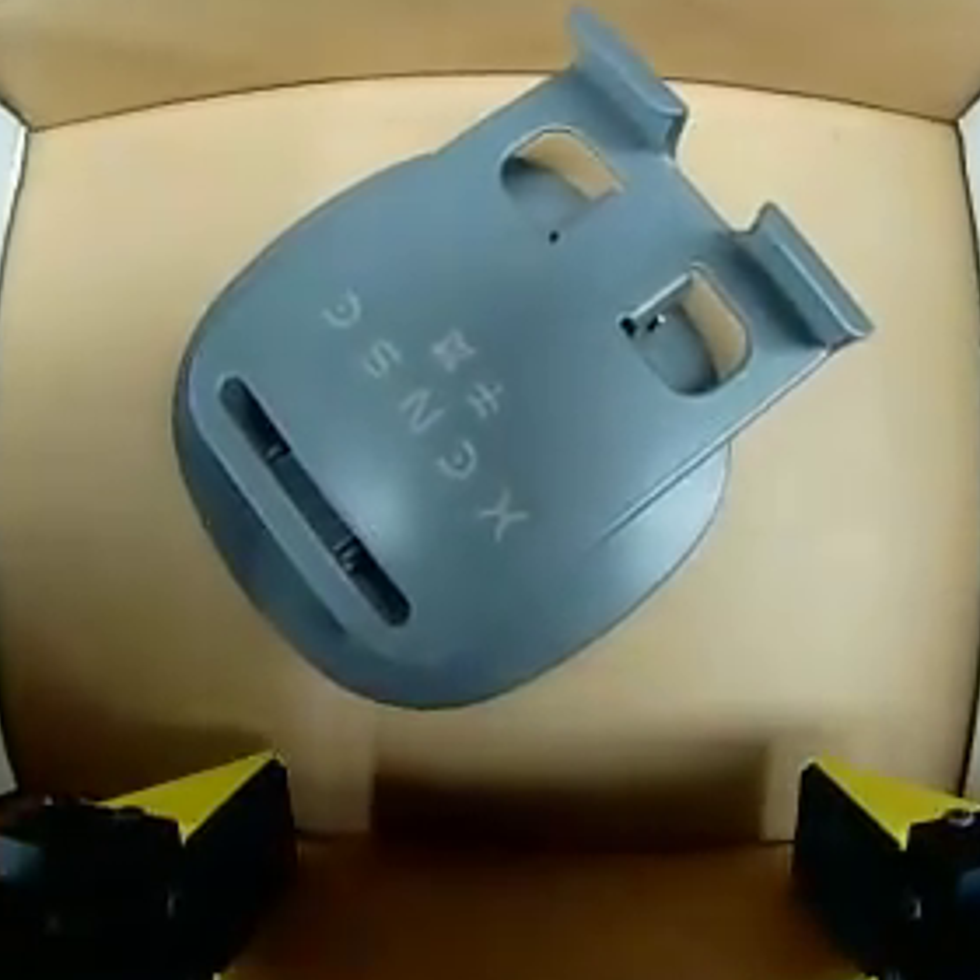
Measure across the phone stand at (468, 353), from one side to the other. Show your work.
Actual span ≈ 7.0 cm
Opposite edges: (328, 200), (668, 572)
Apparent span = √((668 − 328)² + (572 − 200)²) = 504 px
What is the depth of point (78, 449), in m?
0.11
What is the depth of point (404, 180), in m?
0.09
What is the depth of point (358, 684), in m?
0.10
